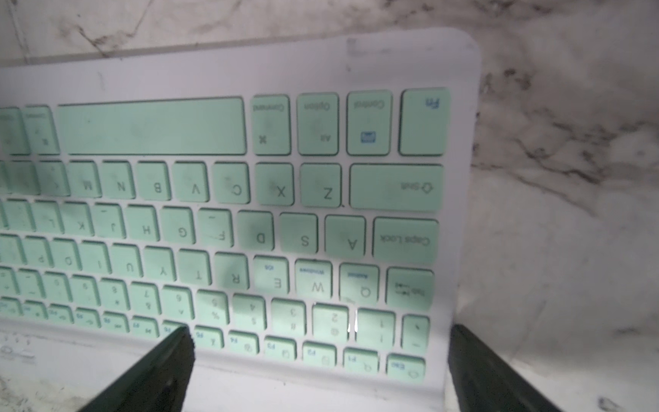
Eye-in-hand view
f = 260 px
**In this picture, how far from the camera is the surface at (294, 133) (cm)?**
8.4 cm or so.

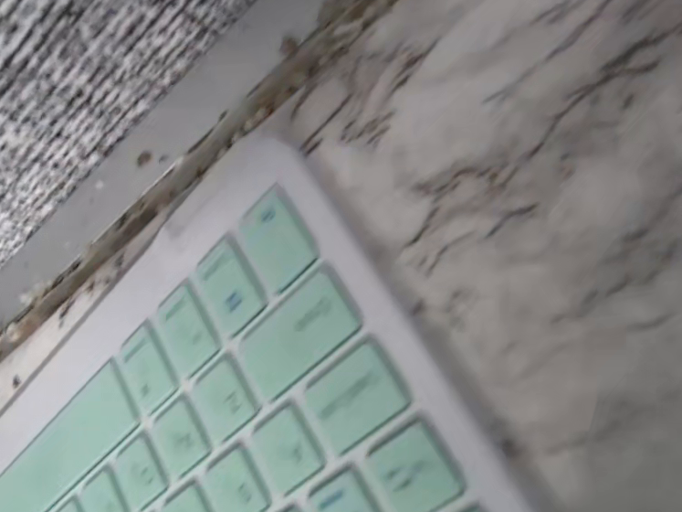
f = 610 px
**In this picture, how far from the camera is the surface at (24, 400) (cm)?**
18.4 cm or so.

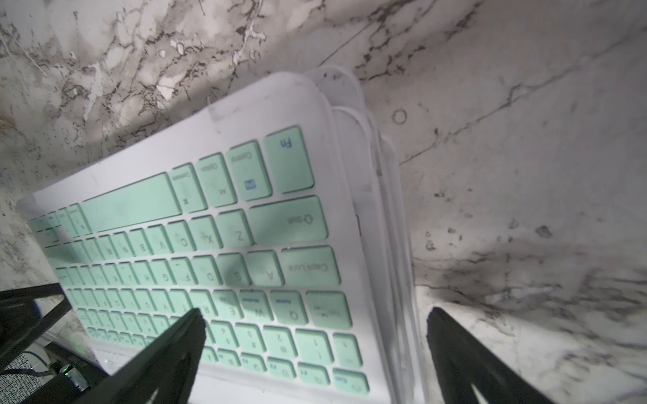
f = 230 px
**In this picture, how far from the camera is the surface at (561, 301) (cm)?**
8.9 cm or so.

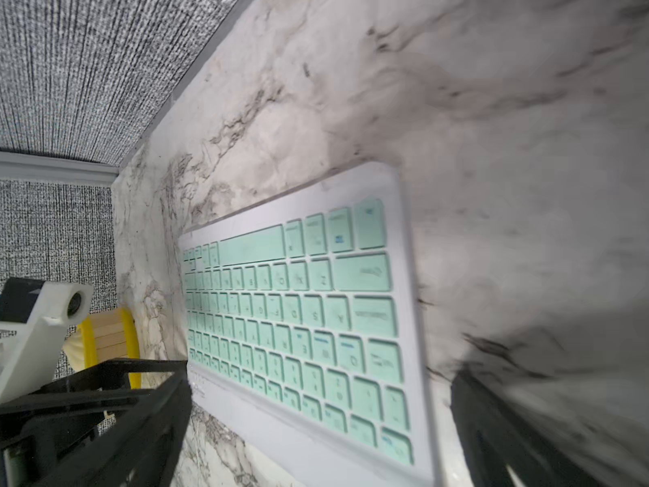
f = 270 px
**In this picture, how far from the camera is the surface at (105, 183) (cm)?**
56.6 cm or so.

